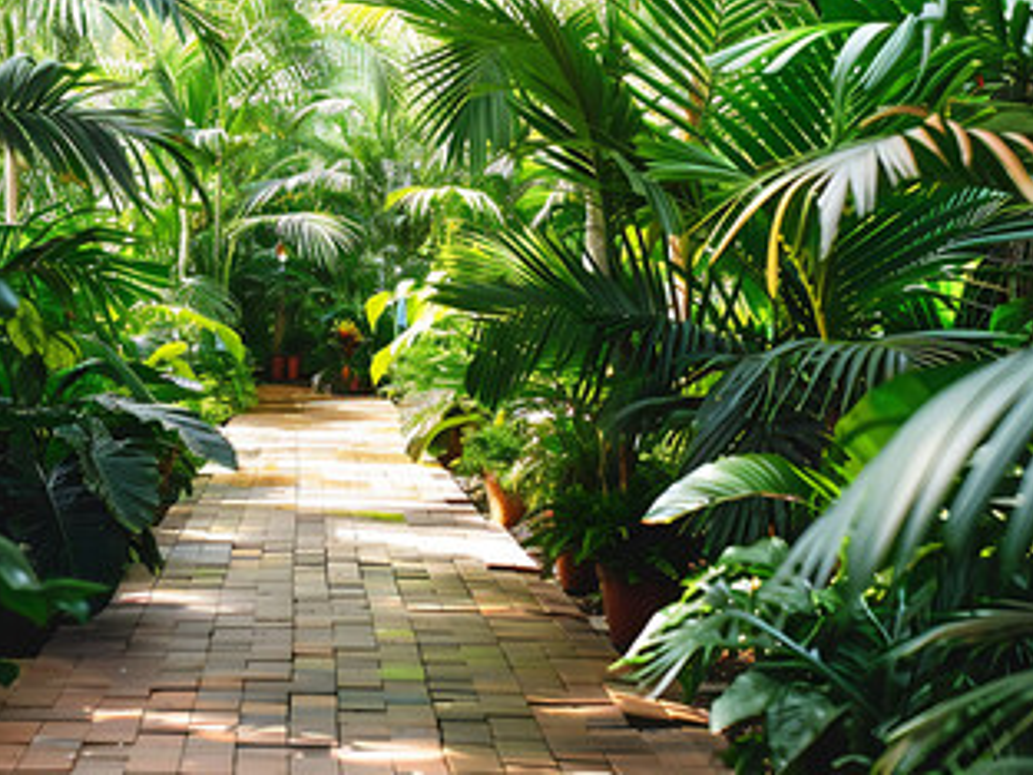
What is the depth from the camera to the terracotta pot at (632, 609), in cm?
367.4
